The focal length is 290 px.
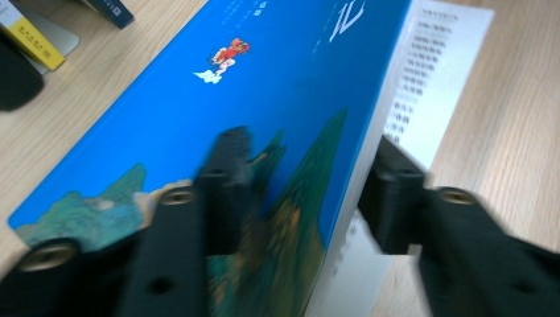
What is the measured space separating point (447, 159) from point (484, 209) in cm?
10.2

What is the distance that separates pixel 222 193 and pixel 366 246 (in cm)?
9.5

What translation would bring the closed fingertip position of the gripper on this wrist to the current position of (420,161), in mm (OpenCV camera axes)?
(69, 0, 48)

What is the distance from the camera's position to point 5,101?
0.204 m

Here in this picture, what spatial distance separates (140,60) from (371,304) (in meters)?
0.227

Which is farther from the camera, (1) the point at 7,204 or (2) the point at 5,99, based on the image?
(2) the point at 5,99

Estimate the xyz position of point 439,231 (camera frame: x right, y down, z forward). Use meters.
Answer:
(0.036, 0.017, 0.065)

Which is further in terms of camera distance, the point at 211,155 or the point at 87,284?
the point at 211,155

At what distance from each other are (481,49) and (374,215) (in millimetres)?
176

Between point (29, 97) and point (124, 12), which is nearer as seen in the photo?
point (29, 97)

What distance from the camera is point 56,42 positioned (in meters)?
0.239

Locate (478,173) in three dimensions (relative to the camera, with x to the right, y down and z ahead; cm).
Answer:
(10.8, 0.8, 15.4)

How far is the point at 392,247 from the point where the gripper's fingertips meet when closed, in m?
0.044

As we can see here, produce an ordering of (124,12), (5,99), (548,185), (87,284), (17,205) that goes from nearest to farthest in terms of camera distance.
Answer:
(87,284) < (548,185) < (17,205) < (5,99) < (124,12)

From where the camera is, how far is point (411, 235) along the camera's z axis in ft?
0.266

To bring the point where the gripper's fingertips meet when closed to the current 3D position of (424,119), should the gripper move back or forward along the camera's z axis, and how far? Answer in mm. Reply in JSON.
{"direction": "forward", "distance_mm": 59}

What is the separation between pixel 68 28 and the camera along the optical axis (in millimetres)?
248

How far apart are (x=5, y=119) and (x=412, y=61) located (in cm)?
29.1

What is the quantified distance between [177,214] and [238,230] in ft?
0.069

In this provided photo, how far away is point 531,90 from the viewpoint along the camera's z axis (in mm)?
172

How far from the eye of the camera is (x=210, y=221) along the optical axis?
0.083 meters

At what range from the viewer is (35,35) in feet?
0.672

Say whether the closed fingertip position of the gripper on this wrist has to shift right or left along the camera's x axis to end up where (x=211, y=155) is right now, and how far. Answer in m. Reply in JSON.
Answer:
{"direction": "left", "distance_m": 0.032}

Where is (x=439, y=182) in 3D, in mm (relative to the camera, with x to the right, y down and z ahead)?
(86, 13, 154)

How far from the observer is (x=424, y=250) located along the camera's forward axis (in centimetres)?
7.3

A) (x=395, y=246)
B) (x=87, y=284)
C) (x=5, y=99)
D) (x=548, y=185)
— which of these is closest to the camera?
(x=87, y=284)

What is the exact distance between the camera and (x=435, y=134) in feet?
0.545
